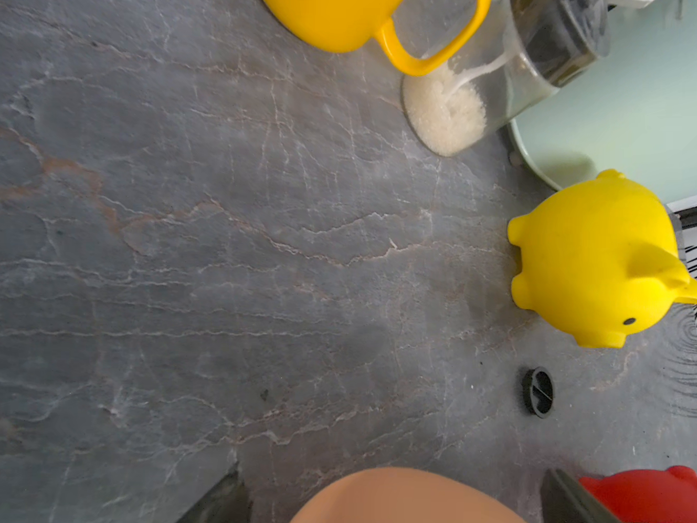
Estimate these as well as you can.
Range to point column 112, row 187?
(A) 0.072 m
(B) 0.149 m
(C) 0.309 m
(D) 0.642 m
B
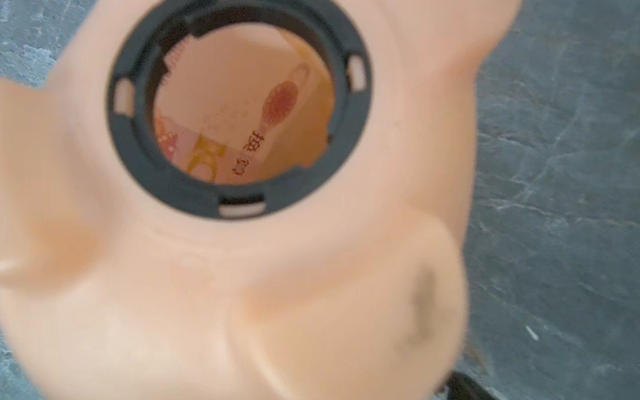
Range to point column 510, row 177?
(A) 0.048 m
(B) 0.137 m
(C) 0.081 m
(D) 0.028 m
B
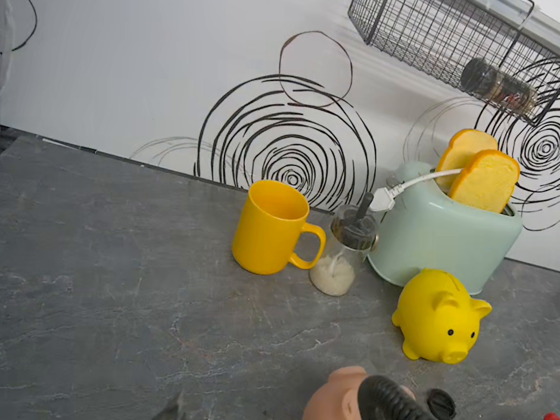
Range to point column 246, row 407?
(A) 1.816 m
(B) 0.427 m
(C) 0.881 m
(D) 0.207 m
B
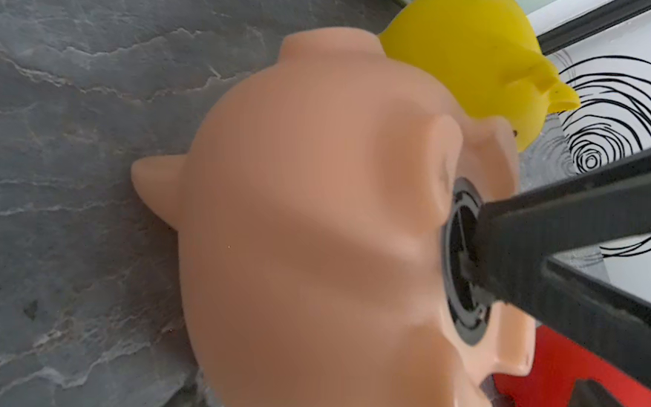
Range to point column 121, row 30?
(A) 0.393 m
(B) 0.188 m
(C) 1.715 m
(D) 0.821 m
B
